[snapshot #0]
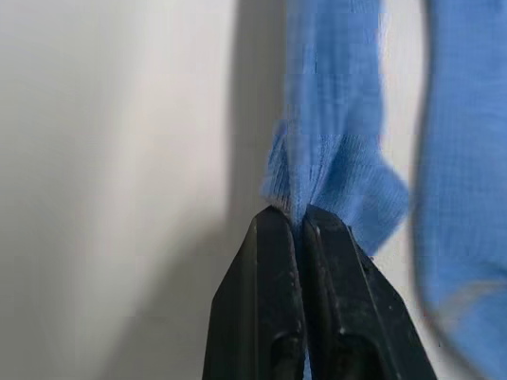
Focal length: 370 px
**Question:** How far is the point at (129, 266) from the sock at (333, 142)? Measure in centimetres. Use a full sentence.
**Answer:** Measured point to point, the point at (129, 266) and the sock at (333, 142) are 5.9 cm apart.

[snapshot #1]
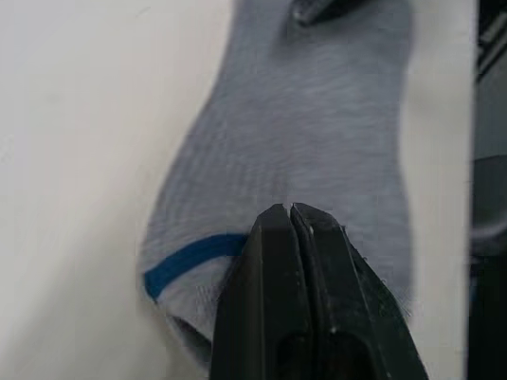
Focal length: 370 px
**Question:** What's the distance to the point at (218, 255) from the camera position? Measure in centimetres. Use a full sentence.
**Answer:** The estimated depth of the point at (218, 255) from the camera is 9.3 cm.

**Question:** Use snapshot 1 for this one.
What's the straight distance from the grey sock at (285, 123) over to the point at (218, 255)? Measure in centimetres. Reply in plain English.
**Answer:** Straight-line distance, the grey sock at (285, 123) to the point at (218, 255): 5.6 cm.

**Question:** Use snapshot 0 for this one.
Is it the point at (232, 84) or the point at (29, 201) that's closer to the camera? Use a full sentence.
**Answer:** Of the point at (232, 84) and the point at (29, 201), the camera is closer to the point at (29, 201).

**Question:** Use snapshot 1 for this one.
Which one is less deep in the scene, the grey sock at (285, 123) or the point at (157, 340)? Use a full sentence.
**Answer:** Of the grey sock at (285, 123) and the point at (157, 340), the one in front from the camera's view is the point at (157, 340).

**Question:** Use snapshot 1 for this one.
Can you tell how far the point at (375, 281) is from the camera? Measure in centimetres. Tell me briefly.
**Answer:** The point at (375, 281) sits 6.8 cm from the camera.

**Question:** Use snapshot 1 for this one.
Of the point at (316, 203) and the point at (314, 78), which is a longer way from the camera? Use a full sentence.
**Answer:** Ranking the point at (316, 203) and the point at (314, 78) by depth, the farther comes out as the point at (314, 78).

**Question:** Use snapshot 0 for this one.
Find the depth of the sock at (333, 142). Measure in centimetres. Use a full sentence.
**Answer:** The sock at (333, 142) has a depth from the camera of 9.9 cm.

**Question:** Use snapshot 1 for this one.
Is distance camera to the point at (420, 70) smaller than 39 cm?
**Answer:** Yes.

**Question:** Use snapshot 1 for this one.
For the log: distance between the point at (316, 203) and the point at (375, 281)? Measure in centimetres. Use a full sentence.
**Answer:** The distance from the point at (316, 203) to the point at (375, 281) is 4.7 cm.

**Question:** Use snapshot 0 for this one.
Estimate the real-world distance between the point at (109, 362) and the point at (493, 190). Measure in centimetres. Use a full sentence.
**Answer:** Measured point to point, the point at (109, 362) and the point at (493, 190) are 14.3 cm apart.

